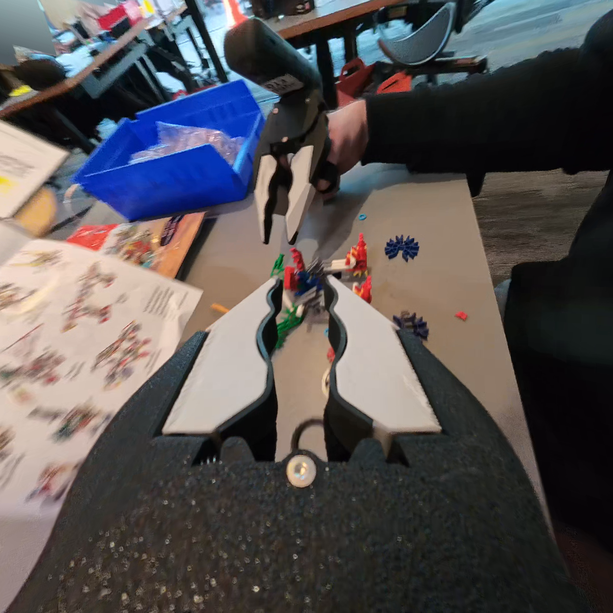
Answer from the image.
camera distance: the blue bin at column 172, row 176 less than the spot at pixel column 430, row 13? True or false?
True.
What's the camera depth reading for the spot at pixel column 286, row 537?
1.7 inches.
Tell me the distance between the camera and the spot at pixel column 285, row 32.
45.3 inches.
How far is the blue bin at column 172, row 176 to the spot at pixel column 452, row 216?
16.4 inches.
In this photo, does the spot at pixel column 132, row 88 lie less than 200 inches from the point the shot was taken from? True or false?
True.
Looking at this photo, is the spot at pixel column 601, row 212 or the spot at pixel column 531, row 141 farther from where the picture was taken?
The spot at pixel column 531, row 141.
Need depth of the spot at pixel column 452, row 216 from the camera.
12.3 inches.
